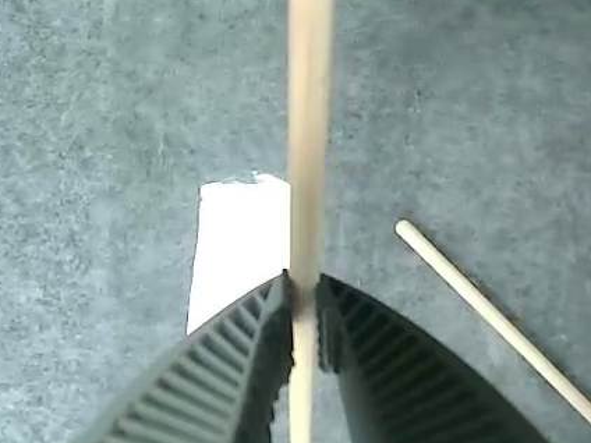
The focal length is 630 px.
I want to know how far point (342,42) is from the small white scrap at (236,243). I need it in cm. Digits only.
7.9
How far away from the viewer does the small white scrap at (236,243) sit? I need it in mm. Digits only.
227
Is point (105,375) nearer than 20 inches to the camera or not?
yep
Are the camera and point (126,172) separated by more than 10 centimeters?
yep
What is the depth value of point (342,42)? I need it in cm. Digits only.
20.1
